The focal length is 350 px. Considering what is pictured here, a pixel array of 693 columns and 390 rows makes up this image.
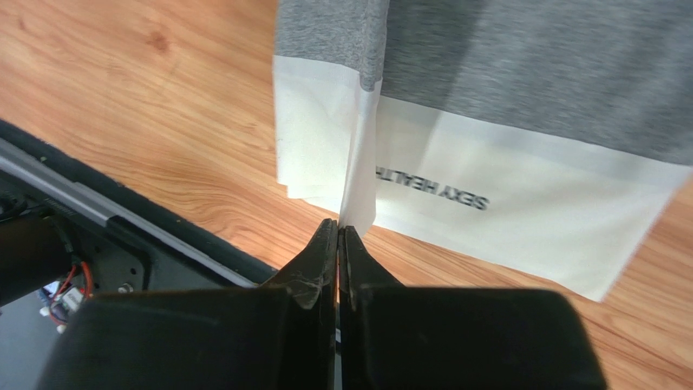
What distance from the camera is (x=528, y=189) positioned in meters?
0.171

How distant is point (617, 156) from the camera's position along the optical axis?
154 millimetres

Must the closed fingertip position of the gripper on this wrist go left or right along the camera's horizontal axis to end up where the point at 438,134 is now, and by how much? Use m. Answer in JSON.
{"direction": "right", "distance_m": 0.050}

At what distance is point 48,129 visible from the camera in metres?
0.284

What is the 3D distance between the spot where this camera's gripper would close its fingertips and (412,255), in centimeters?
7.1

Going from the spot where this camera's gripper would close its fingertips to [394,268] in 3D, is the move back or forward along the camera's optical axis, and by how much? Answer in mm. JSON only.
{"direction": "forward", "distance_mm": 61}

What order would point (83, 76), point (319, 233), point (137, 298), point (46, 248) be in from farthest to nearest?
point (46, 248) > point (83, 76) > point (319, 233) > point (137, 298)

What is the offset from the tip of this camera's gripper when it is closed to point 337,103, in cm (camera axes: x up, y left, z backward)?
(6.7, 0.2, -4.1)

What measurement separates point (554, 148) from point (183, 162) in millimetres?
227

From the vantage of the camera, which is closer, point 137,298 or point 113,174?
point 137,298

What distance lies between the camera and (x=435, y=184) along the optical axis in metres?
0.187

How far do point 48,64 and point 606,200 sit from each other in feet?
1.226

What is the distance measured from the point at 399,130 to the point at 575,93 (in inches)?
3.14

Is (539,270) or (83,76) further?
(83,76)

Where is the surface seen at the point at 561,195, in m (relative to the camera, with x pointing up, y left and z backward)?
(-0.001, -0.106, -0.166)

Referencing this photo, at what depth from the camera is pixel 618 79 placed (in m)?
0.146

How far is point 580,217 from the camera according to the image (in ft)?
0.546

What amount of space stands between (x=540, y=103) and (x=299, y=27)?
0.126m

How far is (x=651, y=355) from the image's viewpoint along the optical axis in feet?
0.571

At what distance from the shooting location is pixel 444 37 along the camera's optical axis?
16.4 centimetres

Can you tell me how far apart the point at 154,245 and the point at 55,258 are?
8.5 cm

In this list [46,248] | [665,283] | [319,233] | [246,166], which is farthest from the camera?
[46,248]

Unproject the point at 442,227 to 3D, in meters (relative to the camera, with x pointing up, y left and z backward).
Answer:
(-0.018, -0.055, -0.192)

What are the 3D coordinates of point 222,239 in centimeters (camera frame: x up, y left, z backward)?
(-3.3, 8.7, -25.3)

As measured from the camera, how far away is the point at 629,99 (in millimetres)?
146

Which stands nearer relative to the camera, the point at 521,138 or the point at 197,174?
the point at 521,138

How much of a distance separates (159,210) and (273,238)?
103mm
